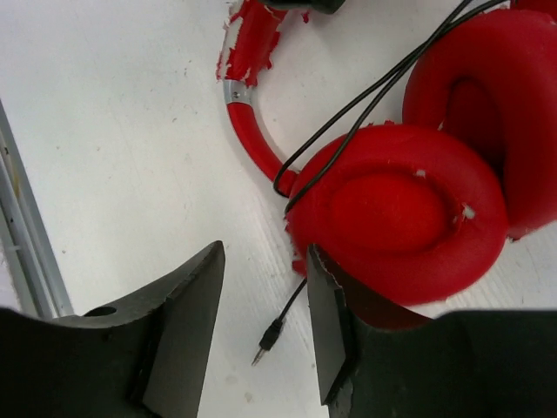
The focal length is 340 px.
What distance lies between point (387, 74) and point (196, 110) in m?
0.12

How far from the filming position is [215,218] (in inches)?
8.84

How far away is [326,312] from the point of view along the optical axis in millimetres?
101

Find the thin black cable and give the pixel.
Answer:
(373, 104)

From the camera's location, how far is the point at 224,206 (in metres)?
0.22

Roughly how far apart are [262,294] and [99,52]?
216 mm

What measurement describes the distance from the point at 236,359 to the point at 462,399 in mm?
201

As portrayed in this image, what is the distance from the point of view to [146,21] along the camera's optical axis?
0.800 feet

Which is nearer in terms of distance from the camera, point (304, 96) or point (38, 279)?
point (304, 96)

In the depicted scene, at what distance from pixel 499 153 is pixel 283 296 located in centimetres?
13.7

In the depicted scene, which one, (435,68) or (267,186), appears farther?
(267,186)

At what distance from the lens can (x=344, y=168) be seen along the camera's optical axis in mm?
154

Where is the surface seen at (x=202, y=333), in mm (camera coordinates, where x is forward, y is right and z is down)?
(113, -25, 39)

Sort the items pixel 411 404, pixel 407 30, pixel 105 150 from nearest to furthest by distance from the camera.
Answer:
pixel 411 404, pixel 407 30, pixel 105 150

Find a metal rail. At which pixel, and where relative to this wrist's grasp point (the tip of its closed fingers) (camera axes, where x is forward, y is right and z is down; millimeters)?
(26, 244), offset (123, -197, 8)

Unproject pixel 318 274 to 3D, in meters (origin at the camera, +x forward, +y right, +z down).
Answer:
(0.118, 0.014, 0.021)

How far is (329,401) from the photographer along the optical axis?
0.317 feet

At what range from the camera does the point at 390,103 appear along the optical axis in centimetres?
19.8

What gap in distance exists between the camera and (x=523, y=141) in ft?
0.40
